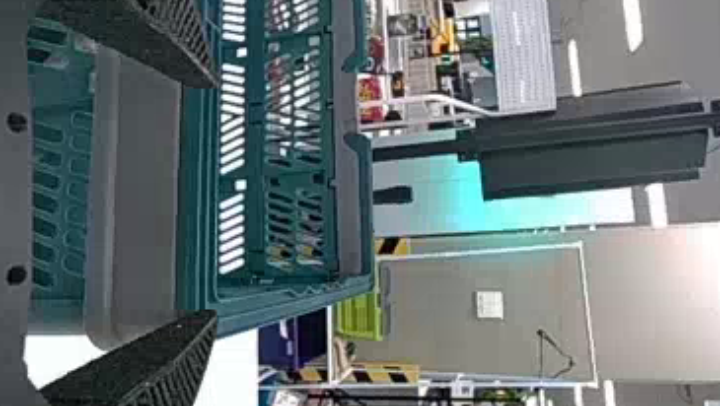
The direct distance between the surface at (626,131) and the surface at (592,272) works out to 0.9 m.
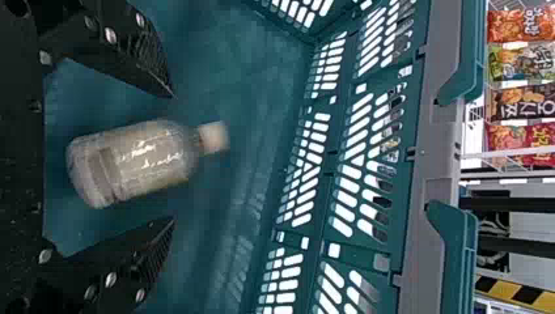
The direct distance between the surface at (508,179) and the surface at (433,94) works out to 1.9 m.
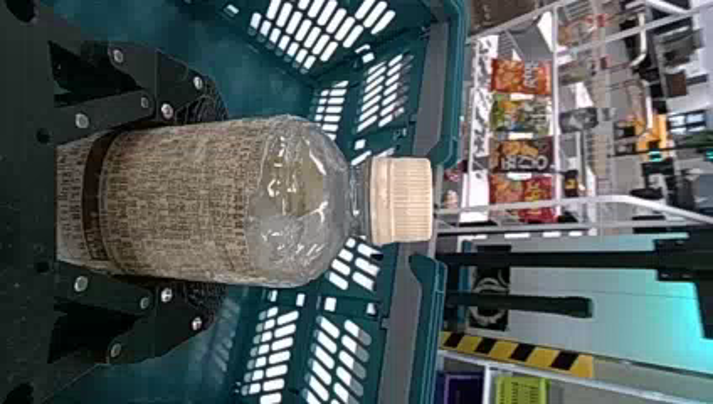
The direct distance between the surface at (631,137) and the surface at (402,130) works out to 7.0 m.
